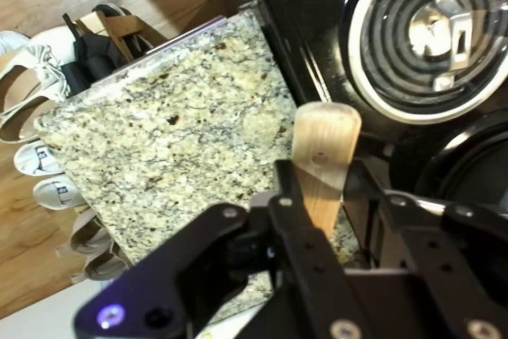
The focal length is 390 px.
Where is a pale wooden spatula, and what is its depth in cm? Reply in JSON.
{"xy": [328, 122], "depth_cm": 14.8}
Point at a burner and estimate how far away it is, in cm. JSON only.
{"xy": [438, 21], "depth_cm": 36.9}
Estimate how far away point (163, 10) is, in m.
1.21
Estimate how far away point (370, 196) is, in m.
0.14
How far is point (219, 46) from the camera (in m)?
0.42
